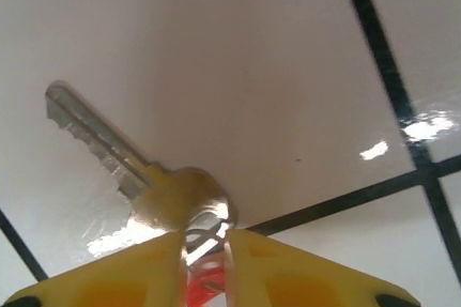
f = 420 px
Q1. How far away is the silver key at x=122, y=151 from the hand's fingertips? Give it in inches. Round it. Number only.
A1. 1

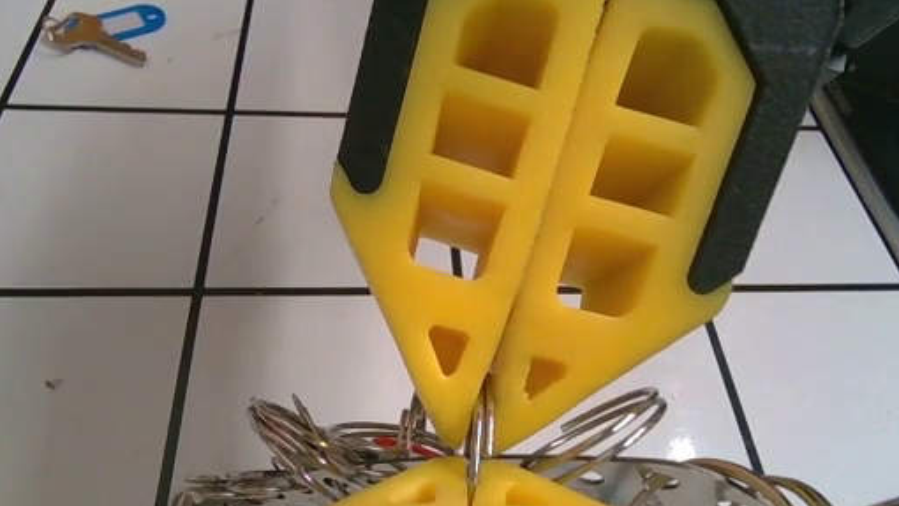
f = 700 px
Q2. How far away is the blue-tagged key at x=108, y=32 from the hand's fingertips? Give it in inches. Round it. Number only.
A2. 13

